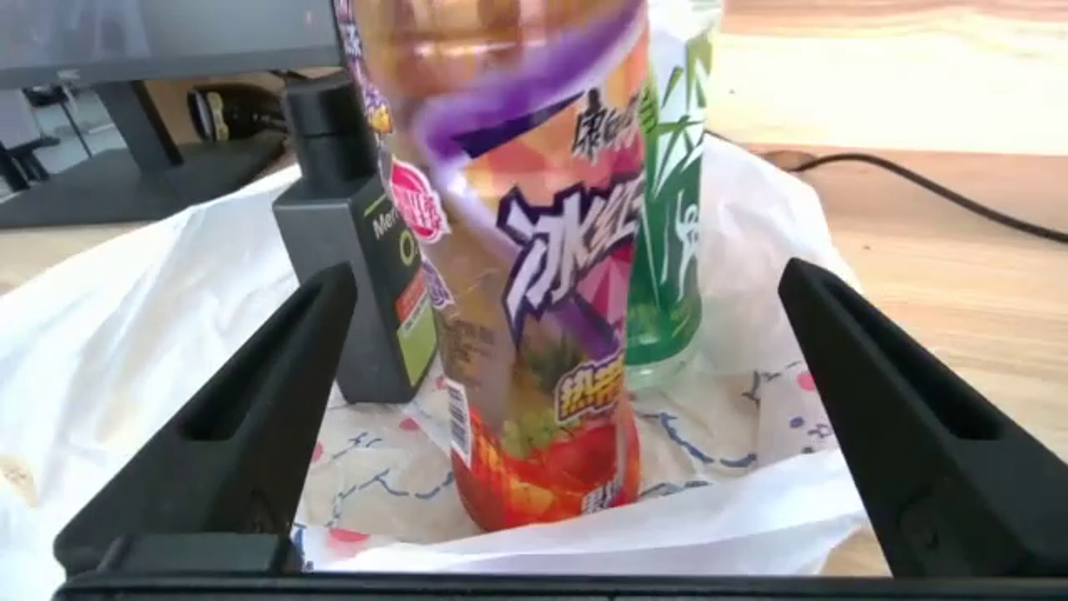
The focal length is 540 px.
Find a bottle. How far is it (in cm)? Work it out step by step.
Location: (342, 226)
Opposite edges: (289, 84), (410, 399)
Span in pixels = sqrt((410 - 289)**2 + (399 - 84)**2) = 337 px
Real span ~ 12.9 cm
Distance = focal length * real span / span in pixels = 540 * 12.9 / 337 = 20.7 cm
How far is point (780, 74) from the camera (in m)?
0.415
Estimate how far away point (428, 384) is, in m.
0.237
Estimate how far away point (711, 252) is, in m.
0.217
